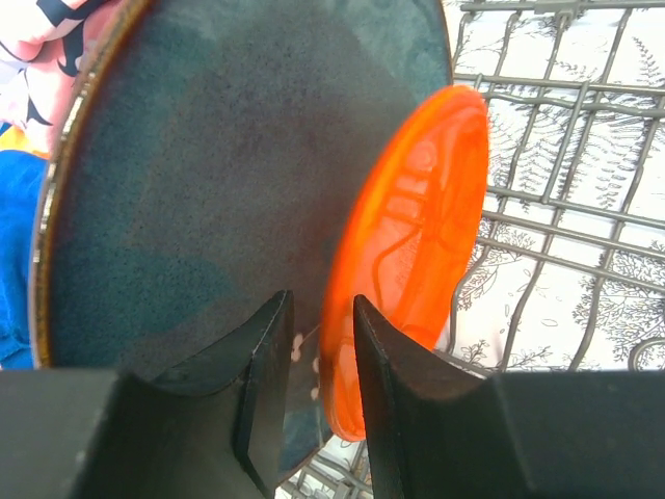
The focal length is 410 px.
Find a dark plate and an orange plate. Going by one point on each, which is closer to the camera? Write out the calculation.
Dark plate: pixel (227, 130), depth ~ 11.6 cm
Orange plate: pixel (402, 257), depth ~ 18.0 cm
Depths: 11.6 < 18.0
Closer to the camera: dark plate
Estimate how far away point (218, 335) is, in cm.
14.3
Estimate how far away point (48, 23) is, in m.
0.211
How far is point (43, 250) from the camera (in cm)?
7.1
